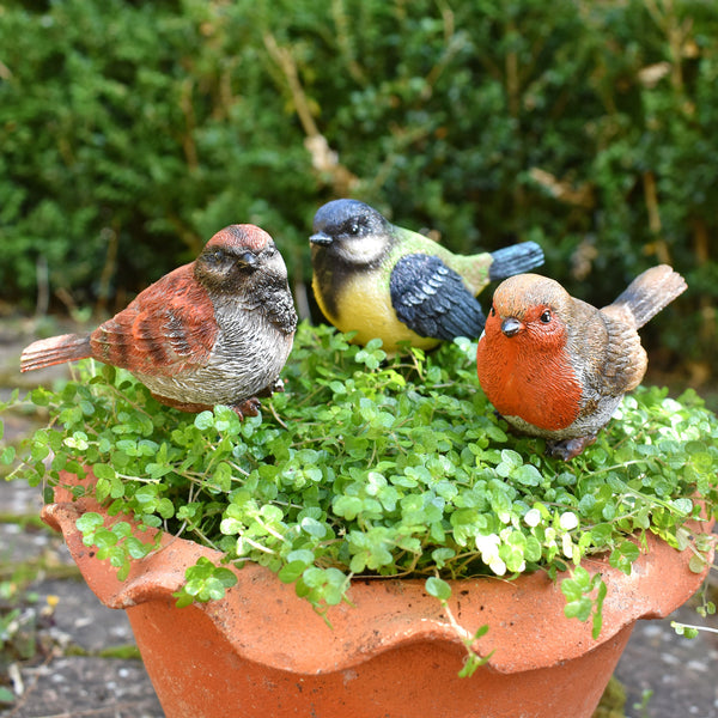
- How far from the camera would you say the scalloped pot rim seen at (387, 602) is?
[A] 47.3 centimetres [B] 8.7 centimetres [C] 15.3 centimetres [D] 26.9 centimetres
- A
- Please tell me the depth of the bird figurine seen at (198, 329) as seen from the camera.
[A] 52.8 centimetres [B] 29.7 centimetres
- A
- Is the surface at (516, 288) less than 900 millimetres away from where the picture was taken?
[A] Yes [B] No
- A
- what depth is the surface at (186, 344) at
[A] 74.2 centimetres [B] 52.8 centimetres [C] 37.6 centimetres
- B
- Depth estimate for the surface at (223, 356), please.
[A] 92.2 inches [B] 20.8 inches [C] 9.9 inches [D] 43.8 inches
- B
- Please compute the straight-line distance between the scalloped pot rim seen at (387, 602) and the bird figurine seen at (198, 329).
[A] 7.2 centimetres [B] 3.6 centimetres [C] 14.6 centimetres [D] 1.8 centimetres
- C
